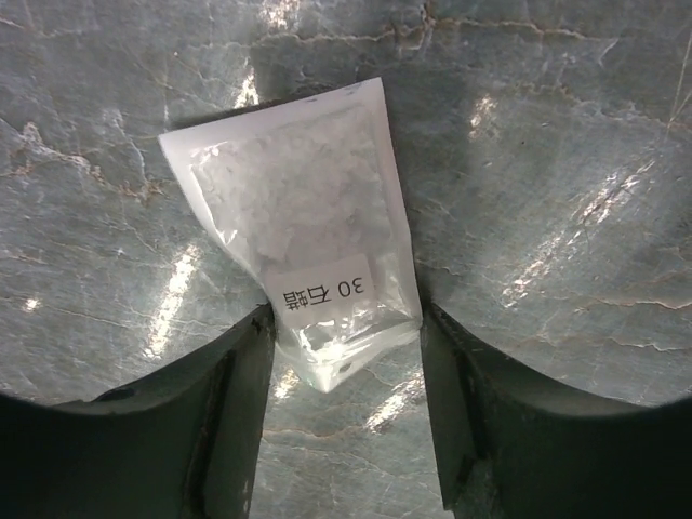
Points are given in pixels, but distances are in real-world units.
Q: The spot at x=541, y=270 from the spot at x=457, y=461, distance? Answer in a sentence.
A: The vector from the spot at x=541, y=270 to the spot at x=457, y=461 has a length of 7 cm.
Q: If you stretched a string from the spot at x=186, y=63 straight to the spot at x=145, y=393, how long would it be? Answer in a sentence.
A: Going straight from the spot at x=186, y=63 to the spot at x=145, y=393 covers 8 cm.
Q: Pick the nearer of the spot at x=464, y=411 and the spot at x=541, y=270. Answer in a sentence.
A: Weighing the spot at x=464, y=411 against the spot at x=541, y=270 for camera distance, the nearer is the spot at x=464, y=411.
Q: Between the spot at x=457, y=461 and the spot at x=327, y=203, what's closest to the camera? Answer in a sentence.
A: In the comparison between the spot at x=457, y=461 and the spot at x=327, y=203, the closer to the camera is the spot at x=457, y=461.
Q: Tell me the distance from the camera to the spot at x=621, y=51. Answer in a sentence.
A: In this image, the depth of the spot at x=621, y=51 is roughly 10 cm.
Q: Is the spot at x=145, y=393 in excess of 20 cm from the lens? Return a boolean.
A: False
